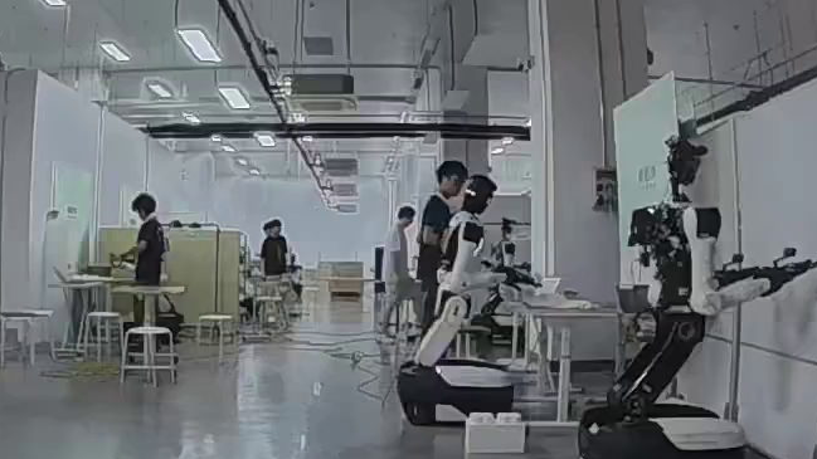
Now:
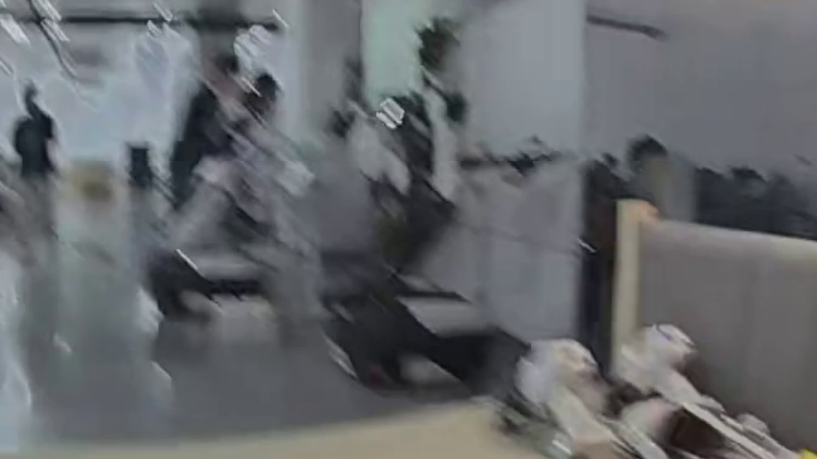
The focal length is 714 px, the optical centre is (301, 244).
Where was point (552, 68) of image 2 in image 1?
[802, 169]
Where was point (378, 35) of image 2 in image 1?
[628, 145]
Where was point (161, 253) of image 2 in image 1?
[409, 360]
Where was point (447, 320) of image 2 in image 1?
[698, 437]
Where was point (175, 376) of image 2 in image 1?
out of view
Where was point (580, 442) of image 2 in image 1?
out of view
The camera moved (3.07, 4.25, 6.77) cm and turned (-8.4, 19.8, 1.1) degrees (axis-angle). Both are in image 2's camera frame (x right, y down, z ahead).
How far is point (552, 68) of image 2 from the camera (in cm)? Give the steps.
Same point in image 1: (802, 169)
Lens distortion: too large to triangulate
Depth by eye ≈ 309.4 cm
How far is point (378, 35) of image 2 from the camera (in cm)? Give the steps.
Same point in image 1: (628, 145)
Lens distortion: too large to triangulate
Depth by eye ≈ 469.8 cm
